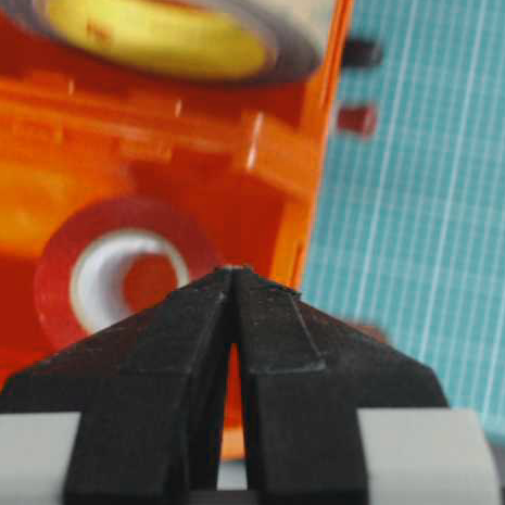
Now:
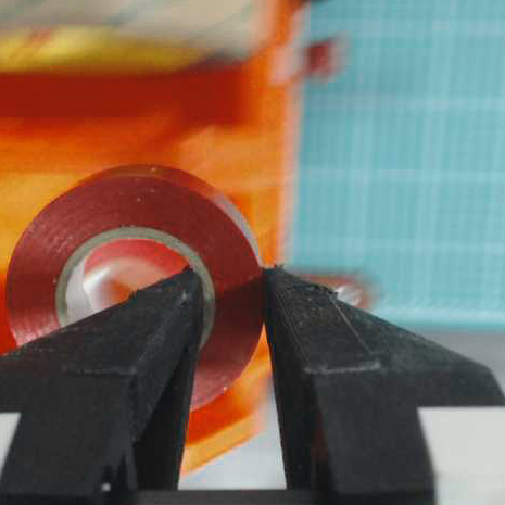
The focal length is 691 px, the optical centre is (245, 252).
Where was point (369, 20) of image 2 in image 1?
[385, 122]
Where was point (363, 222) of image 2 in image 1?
[355, 312]
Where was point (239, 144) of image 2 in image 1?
[292, 142]
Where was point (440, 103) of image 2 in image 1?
[443, 208]
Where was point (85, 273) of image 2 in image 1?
moved
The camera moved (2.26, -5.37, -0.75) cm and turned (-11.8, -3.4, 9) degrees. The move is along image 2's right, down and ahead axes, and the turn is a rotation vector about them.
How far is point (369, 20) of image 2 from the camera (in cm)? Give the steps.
Match in image 1: (385, 122)
Lens distortion: small
Without the rotation = (385, 122) rotated by (11.8, 3.4, -9) degrees = (403, -62)
Disparity in y = -62 - 20 = -82 px
Pixels from centre = -62 - 252 = -314 px
Depth = (focal length * move down - pixels from centre * move ahead) / disparity = (691 * (-5.37) - (-314) * (-0.75)) / (-82) = (-3710.67 - 235.5) / (-82) = -3946.17 / (-82) = 48.1 cm
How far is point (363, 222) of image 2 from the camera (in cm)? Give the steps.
Match in image 1: (355, 312)
Lens distortion: small
Without the rotation = (355, 312) rotated by (11.8, 3.4, -9) degrees = (395, 148)
Disparity in y = 148 - 222 = -74 px
Pixels from centre = 148 - 252 = -104 px
Depth = (focal length * move down - pixels from centre * move ahead) / disparity = (691 * (-5.37) - (-104) * (-0.75)) / (-74) = (-3710.67 - 78) / (-74) = -3788.67 / (-74) = 51.2 cm
